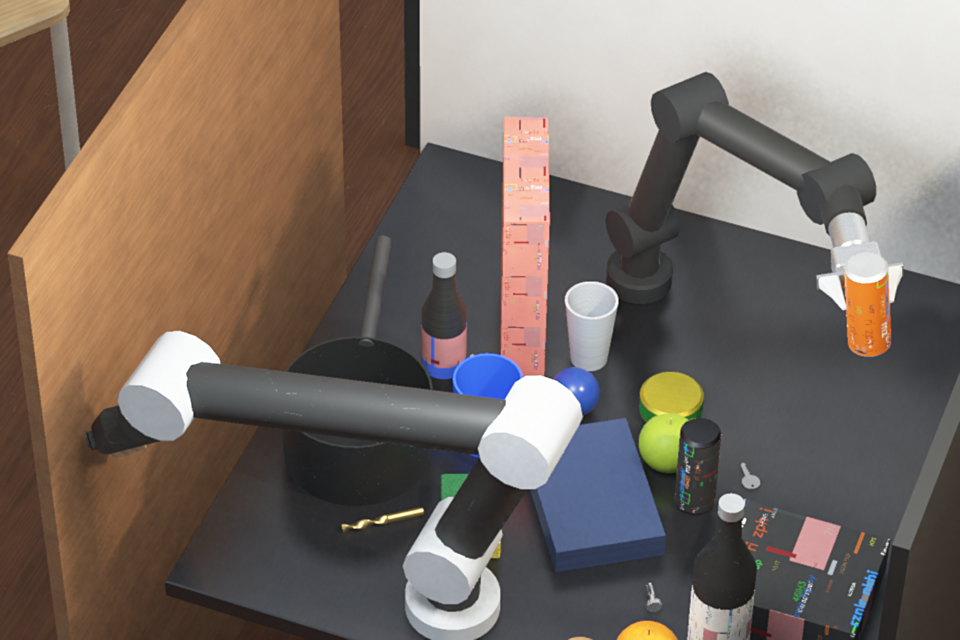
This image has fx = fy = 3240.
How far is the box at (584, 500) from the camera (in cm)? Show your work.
Actual size ≈ 15.1 cm
Opposite edges: (538, 515), (647, 482)
Size in the image = √((647 − 538)² + (515 − 482)²) = 114 px
Distance = focal length × actual size ÷ size in the image = 3240 × 15.1 ÷ 114 = 429.2 cm
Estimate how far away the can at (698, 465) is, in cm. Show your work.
Actual size ≈ 5.1 cm
Opposite edges: (677, 464), (717, 467)
Size in the image = √((717 − 677)² + (467 − 464)²) = 40 px
Distance = focal length × actual size ÷ size in the image = 3240 × 5.1 ÷ 40 = 413.1 cm
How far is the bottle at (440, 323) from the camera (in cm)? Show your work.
Actual size ≈ 5.8 cm
Opposite edges: (422, 323), (466, 323)
Size in the image = 466 − 422 = 44 px
Distance = focal length × actual size ÷ size in the image = 3240 × 5.8 ÷ 44 = 427.1 cm
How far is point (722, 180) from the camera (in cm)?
455.5
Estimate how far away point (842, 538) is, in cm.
410.6
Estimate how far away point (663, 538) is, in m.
4.14
